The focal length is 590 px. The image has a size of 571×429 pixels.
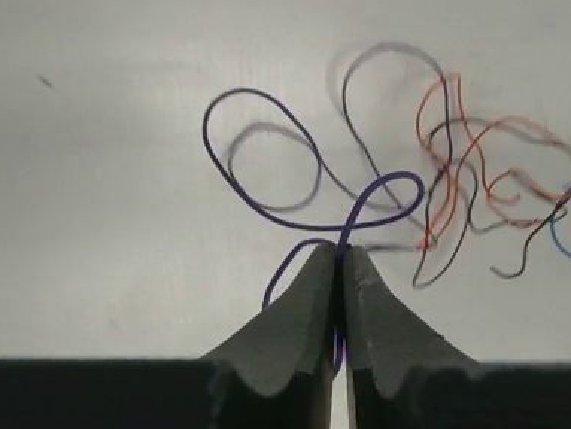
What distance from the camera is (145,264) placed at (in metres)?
0.331

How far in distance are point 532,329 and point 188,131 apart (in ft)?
1.001

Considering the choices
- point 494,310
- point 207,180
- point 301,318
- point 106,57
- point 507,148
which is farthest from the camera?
point 494,310

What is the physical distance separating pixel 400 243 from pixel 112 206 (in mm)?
180

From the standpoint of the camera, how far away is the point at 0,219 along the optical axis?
0.303 meters

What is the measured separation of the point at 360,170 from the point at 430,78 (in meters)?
0.074

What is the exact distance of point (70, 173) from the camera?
307mm

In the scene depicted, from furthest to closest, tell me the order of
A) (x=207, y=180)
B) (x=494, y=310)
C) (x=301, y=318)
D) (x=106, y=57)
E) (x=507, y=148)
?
(x=494, y=310), (x=507, y=148), (x=207, y=180), (x=106, y=57), (x=301, y=318)

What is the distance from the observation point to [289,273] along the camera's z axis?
0.362 m

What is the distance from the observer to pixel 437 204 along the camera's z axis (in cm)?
38.6

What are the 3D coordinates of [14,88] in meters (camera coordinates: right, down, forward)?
(-0.129, -0.060, 0.289)

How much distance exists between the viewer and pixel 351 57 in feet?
1.116

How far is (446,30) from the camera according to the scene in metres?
0.356

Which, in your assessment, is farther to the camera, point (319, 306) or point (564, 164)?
point (564, 164)

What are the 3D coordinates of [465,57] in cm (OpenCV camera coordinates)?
(11.7, -10.2, 36.5)

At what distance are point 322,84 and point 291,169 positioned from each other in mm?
53

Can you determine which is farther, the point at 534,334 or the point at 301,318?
the point at 534,334

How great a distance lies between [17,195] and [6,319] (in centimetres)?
6.5

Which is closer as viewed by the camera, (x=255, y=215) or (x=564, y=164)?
(x=255, y=215)

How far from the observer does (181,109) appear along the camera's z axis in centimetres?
31.6

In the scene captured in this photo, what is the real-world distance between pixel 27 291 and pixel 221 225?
0.104 metres

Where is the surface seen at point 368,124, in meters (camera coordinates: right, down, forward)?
(0.051, -0.055, 0.355)

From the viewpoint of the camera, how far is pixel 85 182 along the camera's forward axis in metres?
0.311
